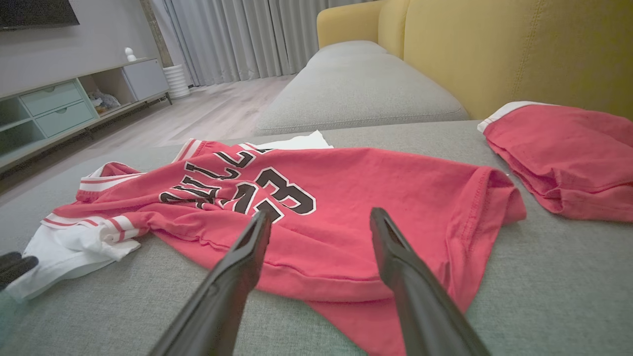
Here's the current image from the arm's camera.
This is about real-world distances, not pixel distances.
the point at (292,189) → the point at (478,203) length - 16.1 centimeters
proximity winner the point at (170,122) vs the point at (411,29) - The point at (411,29)
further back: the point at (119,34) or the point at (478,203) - The point at (119,34)
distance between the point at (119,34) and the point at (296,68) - 206.0 centimeters
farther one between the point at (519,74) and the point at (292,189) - The point at (519,74)
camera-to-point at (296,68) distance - 345.5 centimeters
